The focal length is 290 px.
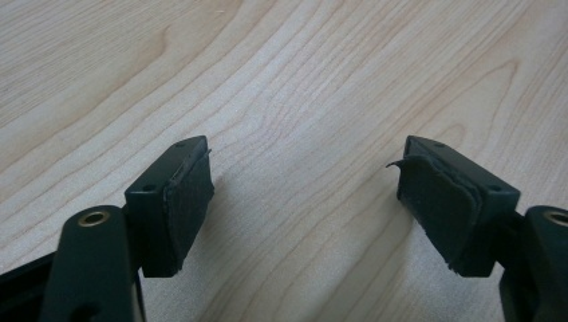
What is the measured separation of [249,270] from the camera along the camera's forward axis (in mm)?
97

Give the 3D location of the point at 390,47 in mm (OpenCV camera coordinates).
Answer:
(51, -55, 139)

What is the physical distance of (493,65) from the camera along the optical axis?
0.14 m

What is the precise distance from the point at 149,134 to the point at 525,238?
0.12 meters

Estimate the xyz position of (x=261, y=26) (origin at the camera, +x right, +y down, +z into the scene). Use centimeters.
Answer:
(-1.1, -6.8, 14.6)

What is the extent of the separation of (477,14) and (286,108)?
4.56 inches

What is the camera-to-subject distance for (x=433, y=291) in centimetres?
9.3

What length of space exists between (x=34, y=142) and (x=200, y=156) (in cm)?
8.4

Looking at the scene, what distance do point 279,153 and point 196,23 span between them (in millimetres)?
86

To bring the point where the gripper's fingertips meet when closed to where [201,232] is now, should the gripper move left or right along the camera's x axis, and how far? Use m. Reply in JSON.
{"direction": "left", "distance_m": 0.039}

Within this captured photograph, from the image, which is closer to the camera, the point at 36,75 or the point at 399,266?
the point at 399,266

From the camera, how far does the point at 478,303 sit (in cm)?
9.1

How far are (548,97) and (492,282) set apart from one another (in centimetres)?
8.9

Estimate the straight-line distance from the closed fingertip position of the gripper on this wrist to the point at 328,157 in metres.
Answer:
0.009

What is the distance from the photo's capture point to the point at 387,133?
11.9 centimetres

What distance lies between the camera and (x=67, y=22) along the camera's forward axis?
0.15 meters

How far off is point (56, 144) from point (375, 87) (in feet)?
0.45

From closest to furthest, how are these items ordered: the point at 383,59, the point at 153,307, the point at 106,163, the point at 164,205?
1. the point at 164,205
2. the point at 153,307
3. the point at 106,163
4. the point at 383,59

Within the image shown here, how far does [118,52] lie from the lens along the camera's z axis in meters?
0.14

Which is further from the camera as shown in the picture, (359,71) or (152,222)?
(359,71)

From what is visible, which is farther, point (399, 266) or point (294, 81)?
point (294, 81)

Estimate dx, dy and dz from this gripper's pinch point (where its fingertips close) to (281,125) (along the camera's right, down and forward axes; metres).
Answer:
(-0.011, -0.017, 0.009)

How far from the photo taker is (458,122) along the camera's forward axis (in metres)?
0.12

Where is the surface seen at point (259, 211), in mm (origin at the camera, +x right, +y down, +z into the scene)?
(-9, 18, 105)

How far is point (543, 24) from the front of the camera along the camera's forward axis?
0.478ft

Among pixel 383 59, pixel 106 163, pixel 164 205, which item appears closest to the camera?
pixel 164 205

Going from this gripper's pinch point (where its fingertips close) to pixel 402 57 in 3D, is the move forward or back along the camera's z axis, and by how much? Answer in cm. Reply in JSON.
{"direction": "forward", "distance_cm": 2.5}
